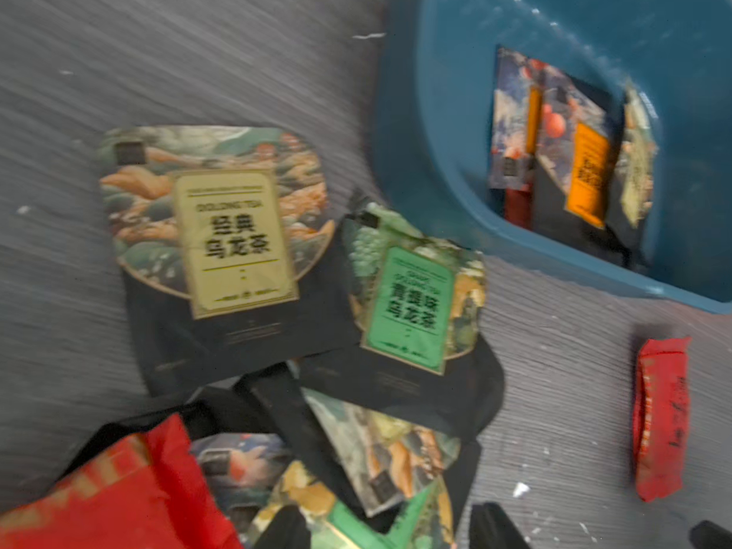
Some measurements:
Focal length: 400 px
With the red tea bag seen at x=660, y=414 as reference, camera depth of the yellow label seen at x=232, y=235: closer.
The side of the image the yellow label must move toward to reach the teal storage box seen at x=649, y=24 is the right.
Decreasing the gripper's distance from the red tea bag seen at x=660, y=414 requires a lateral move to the right.
